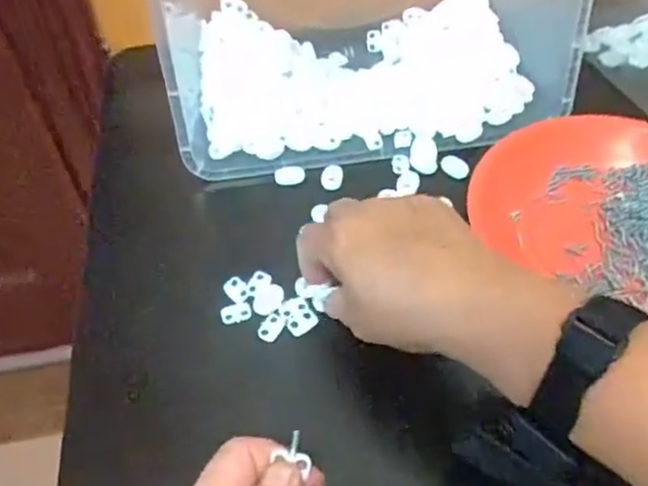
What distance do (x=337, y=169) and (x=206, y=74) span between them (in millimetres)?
133

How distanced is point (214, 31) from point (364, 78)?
0.13 meters

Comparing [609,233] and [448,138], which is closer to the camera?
[609,233]

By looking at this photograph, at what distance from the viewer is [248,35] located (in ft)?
1.77

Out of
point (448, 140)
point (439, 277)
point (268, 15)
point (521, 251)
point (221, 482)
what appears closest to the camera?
point (221, 482)

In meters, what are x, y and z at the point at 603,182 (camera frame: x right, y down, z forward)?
(0.207, -0.045, 0.478)

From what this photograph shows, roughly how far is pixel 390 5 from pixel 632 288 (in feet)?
1.07

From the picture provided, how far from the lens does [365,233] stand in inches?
13.13

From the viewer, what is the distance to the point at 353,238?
0.34m

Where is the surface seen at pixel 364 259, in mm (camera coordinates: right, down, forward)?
(21, 9, 332)

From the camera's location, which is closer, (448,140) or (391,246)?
(391,246)

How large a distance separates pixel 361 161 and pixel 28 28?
804 millimetres

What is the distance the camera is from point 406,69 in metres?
0.56

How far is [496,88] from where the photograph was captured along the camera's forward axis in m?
0.53

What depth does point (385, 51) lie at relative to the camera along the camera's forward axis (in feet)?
1.89

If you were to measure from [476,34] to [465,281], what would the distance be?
1.066 feet

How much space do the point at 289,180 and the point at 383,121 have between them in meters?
0.09

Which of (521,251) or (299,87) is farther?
(299,87)

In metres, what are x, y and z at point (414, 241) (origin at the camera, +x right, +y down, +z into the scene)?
(0.045, -0.001, 0.324)

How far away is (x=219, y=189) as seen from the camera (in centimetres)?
49.2

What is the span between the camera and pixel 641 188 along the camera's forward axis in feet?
1.50

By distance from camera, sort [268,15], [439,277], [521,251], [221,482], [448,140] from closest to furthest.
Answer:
[221,482], [439,277], [521,251], [448,140], [268,15]

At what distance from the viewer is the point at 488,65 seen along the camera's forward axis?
1.782ft
